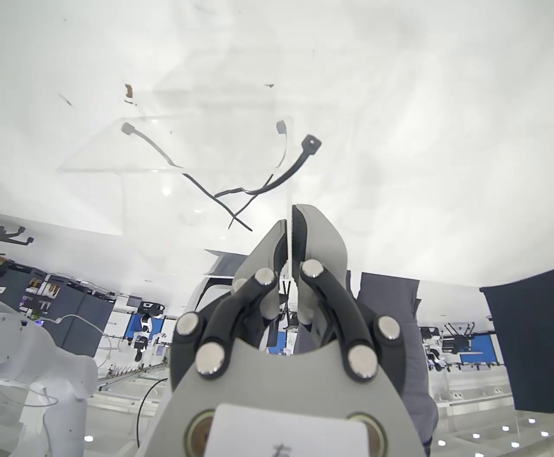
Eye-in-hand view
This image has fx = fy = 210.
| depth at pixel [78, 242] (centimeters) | 194.5 |
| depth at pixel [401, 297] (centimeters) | 61.6 |
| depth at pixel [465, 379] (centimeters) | 333.3 |
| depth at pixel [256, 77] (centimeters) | 9.3 |
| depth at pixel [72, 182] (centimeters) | 16.9 |
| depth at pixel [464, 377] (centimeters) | 334.9 |
